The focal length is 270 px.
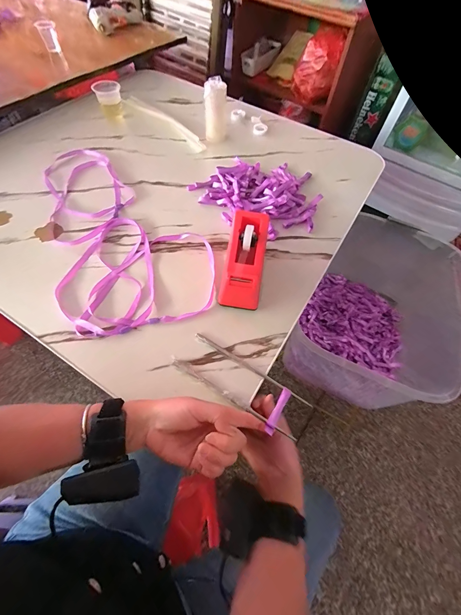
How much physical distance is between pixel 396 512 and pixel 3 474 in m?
1.131

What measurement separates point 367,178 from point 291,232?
27.6 centimetres

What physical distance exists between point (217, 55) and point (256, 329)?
178.6 centimetres

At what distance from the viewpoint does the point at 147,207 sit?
1.712 ft

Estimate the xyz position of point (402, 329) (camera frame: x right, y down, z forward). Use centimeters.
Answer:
(64.3, 8.2, 100.3)

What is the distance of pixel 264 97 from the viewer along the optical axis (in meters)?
1.502

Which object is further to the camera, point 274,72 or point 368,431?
point 274,72

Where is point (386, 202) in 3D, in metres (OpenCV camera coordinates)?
(0.877, -0.588, 1.506)

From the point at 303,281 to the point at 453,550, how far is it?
1089 millimetres

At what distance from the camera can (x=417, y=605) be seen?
31.20 inches

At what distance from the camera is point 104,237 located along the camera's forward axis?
478 millimetres

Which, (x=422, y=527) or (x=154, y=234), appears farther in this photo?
(x=422, y=527)

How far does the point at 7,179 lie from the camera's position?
0.557 metres

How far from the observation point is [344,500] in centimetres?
90.7

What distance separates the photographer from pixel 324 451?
3.167 ft

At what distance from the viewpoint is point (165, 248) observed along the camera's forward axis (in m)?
0.476

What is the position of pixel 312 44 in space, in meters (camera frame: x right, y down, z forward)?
(0.397, -1.266, 1.292)

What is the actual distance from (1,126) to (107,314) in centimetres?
62.6

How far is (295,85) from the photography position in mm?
1409

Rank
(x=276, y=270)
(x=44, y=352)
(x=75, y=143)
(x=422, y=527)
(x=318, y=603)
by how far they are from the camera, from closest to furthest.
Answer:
(x=276, y=270) → (x=75, y=143) → (x=318, y=603) → (x=422, y=527) → (x=44, y=352)

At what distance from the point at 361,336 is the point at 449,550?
783 mm

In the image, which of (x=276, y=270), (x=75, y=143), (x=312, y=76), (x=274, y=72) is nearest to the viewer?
(x=276, y=270)
